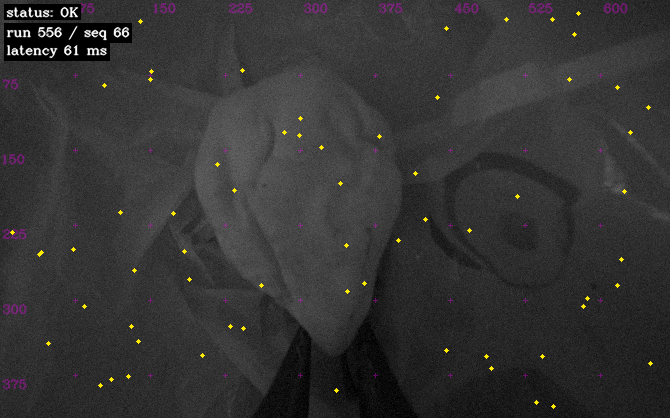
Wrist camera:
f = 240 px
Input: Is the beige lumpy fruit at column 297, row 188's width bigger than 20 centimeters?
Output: nope
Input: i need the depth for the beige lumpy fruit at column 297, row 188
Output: 6.8 centimeters from the camera.
